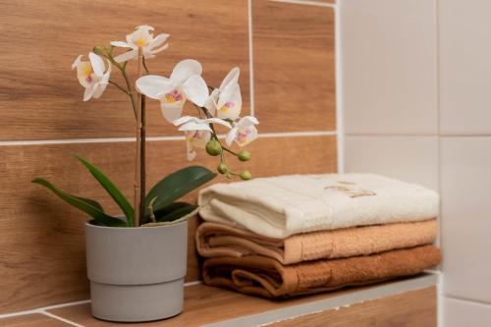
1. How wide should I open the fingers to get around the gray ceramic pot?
0.12 m
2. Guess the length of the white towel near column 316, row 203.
0.31 m
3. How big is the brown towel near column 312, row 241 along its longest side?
0.31 m
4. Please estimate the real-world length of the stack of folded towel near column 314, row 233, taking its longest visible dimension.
0.31 m
